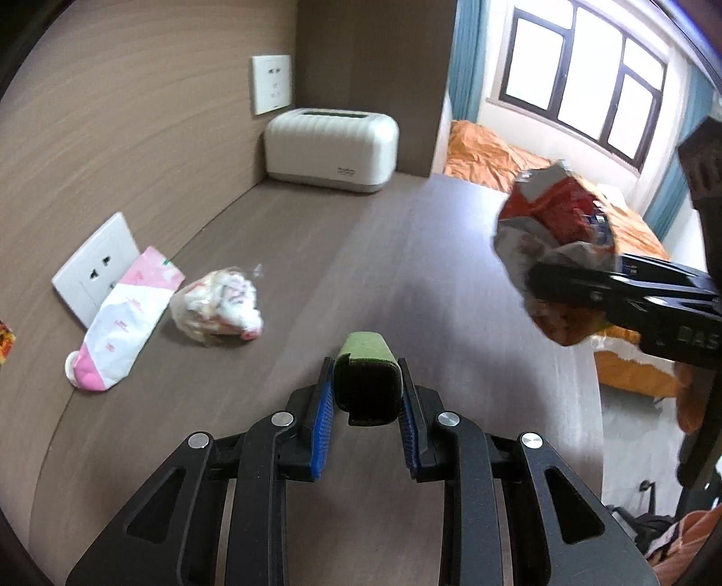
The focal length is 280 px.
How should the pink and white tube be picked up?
Grip it gently around the middle so that its contents aren't squeezed out.
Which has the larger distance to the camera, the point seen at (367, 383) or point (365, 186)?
point (365, 186)
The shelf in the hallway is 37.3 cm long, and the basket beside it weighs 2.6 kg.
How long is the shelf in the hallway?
The shelf in the hallway is 37.3 cm long.
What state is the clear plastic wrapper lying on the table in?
Crumpled up
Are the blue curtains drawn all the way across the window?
No, they're pulled aside.
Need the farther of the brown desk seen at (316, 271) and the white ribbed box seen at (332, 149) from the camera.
the white ribbed box
